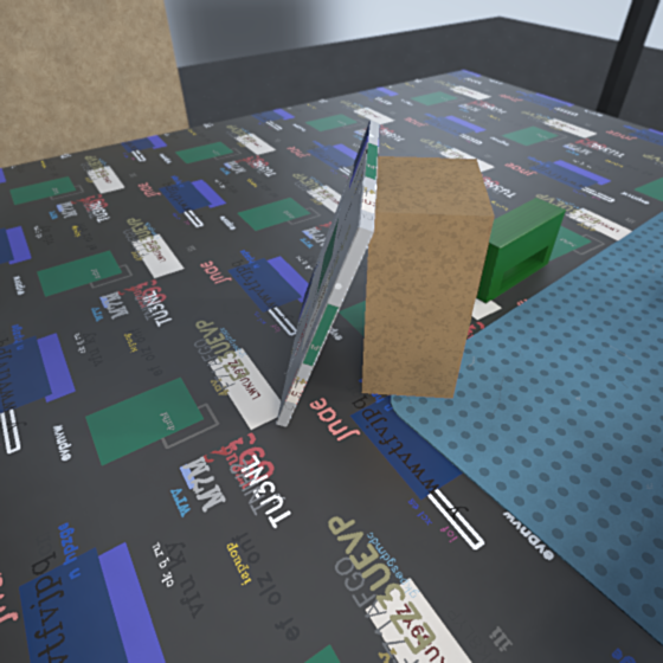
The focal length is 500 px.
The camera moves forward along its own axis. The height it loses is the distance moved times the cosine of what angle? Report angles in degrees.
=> 48°
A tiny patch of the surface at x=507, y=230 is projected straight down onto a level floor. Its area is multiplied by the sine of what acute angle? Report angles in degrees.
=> 90°
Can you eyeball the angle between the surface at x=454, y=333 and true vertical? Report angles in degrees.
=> 0°
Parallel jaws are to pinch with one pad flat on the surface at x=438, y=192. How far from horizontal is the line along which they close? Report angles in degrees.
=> 90°
